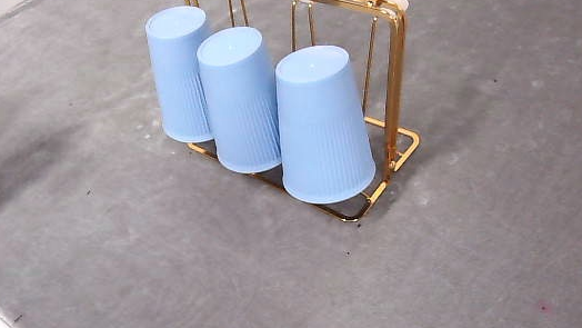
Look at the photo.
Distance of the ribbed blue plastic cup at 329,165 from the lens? Around 399 millimetres.
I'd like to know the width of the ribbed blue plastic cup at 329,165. Around 66 millimetres, I'd say.
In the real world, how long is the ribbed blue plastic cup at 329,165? I make the ribbed blue plastic cup at 329,165 about 124 millimetres.
